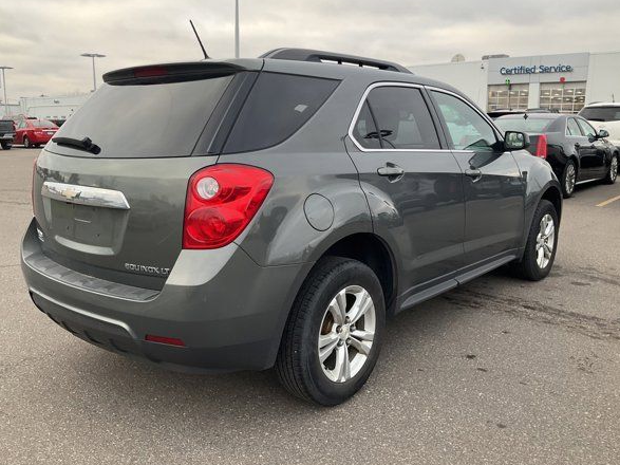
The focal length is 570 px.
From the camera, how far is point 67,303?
276 cm

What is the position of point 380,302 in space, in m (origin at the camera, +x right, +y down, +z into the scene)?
(0.39, 0.38, 3.14)

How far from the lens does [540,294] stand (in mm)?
4834

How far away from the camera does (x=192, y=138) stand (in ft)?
8.35

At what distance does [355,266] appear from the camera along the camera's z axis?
2.91 meters

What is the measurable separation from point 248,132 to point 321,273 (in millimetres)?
750

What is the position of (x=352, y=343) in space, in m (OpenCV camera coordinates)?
(0.22, 0.59, 3.03)

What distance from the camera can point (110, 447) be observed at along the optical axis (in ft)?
8.51

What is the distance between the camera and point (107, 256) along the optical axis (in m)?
2.64

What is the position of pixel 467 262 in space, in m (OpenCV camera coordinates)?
(1.09, 0.21, 3.97)

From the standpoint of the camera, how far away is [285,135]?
8.89 ft

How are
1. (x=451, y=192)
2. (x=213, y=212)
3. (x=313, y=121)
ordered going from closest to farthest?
(x=213, y=212)
(x=313, y=121)
(x=451, y=192)

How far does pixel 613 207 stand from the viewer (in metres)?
9.45

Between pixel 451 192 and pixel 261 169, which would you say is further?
pixel 451 192

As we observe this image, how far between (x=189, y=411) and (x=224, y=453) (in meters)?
0.44

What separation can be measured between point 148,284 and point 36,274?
856 mm

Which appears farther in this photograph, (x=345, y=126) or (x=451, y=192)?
(x=451, y=192)

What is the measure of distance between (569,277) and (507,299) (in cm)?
104

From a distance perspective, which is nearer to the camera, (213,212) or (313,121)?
(213,212)

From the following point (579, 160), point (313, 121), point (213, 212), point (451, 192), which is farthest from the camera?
point (579, 160)

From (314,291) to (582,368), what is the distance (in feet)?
5.95

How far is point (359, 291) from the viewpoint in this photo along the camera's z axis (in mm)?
2991

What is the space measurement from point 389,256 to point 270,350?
3.11 feet
